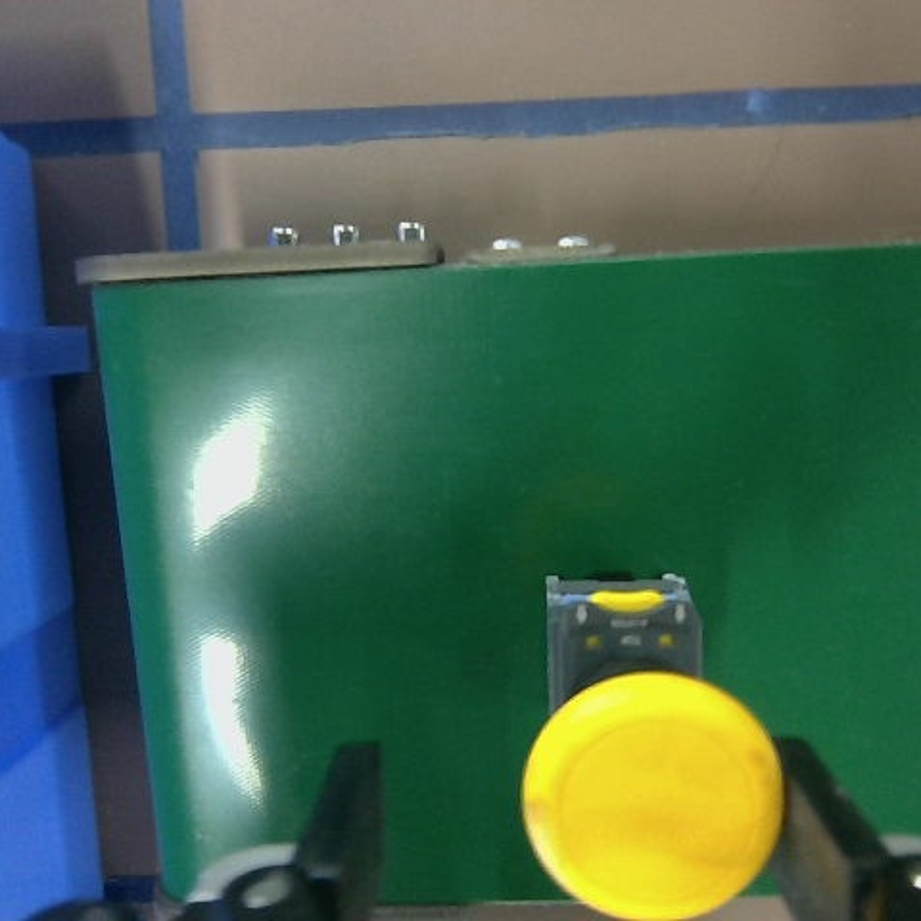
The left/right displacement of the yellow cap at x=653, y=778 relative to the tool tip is 1 cm to the right.
